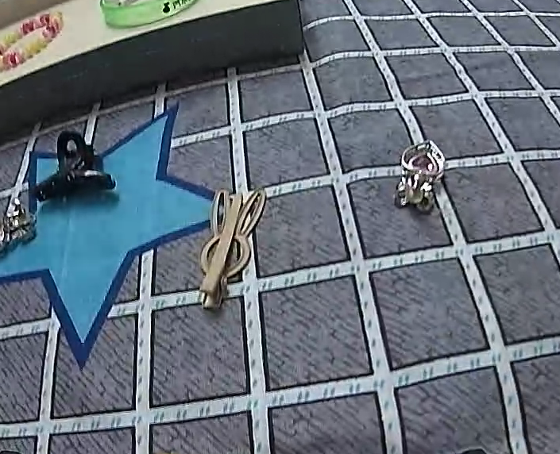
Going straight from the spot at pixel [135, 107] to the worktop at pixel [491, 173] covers 7 in.
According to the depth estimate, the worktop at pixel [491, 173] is 7 in from the camera.
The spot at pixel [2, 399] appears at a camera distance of 6 in.
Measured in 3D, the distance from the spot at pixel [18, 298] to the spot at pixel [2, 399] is 2 in.
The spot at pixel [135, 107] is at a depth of 10 in.
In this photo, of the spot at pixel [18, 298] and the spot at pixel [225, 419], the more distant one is the spot at pixel [18, 298].
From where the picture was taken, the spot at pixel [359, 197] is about 7 in away.
